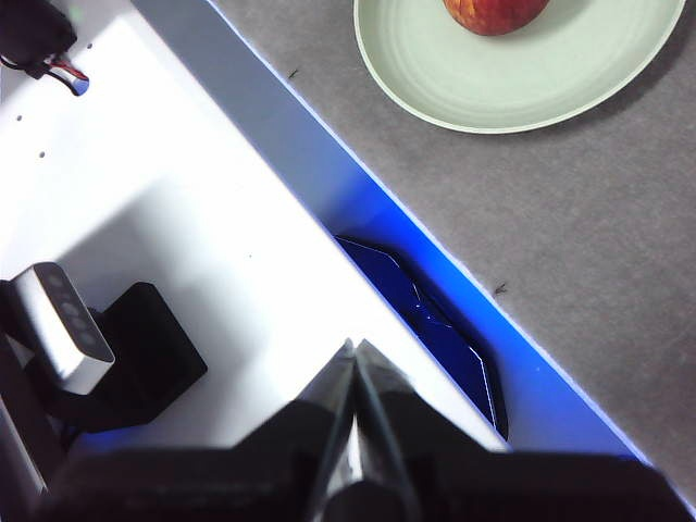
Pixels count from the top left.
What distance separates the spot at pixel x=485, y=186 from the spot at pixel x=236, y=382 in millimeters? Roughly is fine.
217

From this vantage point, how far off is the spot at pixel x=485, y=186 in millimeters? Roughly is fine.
315

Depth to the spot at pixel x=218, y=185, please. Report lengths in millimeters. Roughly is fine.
375

